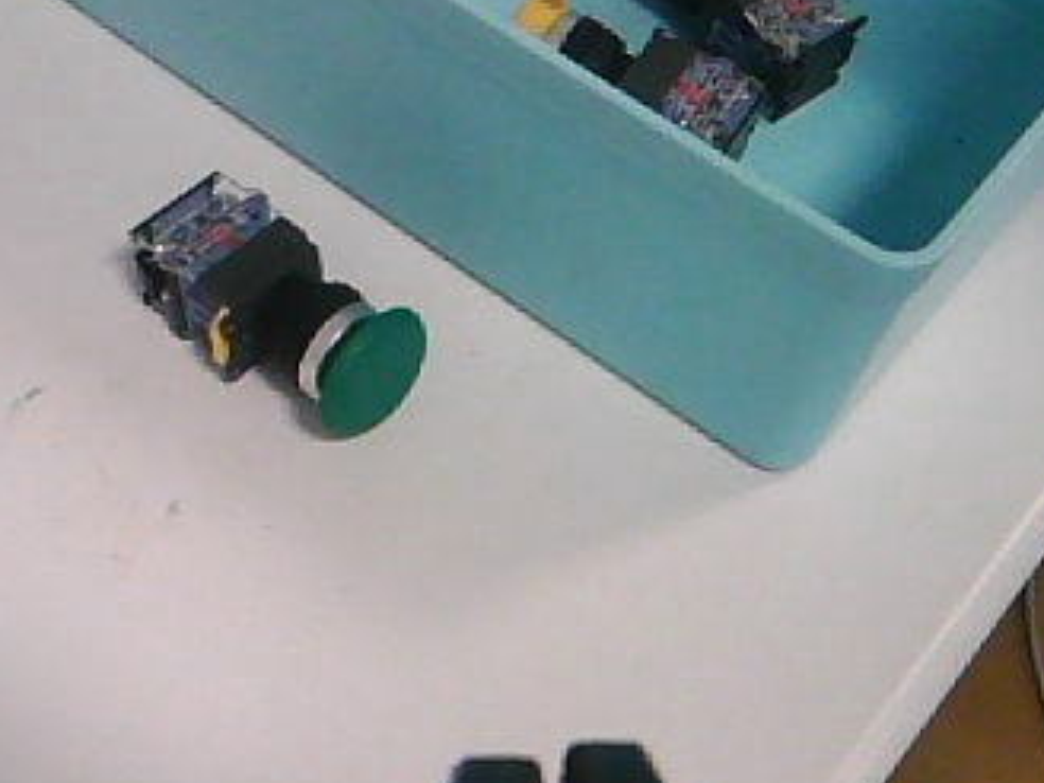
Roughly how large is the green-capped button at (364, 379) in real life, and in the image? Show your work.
True span ~ 3.6 cm
Opposite edges: (328, 424), (416, 315)
Span in pixels = sqrt((416 - 328)**2 + (424 - 315)**2) = 140 px
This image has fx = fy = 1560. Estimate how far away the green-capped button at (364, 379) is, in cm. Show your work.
Depth = focal length * true span / span in pixels = 1560 * 3.6 / 140 = 40.1 cm
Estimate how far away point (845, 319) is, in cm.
35.8
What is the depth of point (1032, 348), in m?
0.464
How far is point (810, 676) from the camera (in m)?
0.393
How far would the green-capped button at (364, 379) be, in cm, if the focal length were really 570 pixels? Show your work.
Depth = focal length * true span / span in pixels = 570 * 3.6 / 140 = 14.7 cm
